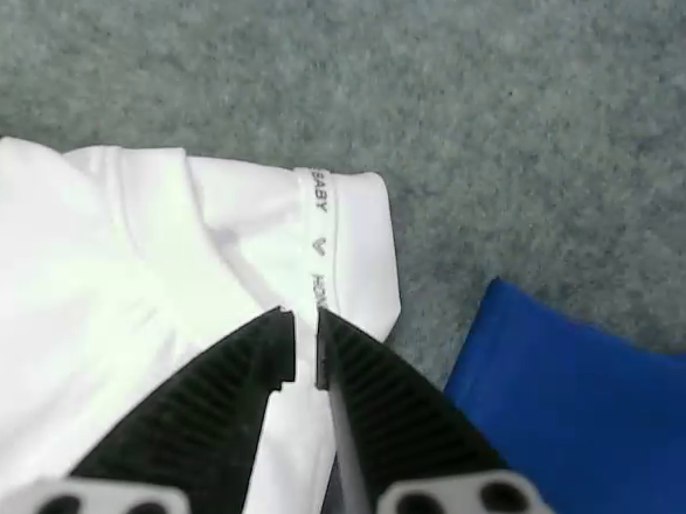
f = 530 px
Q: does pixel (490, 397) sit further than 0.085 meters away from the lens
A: yep
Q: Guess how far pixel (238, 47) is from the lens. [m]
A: 0.169 meters
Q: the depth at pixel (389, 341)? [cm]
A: 18.9 centimeters
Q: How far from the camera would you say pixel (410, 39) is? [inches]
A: 6.9 inches
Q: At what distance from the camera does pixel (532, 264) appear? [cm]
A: 19.2 centimeters
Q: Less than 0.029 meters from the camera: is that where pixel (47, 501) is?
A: nope
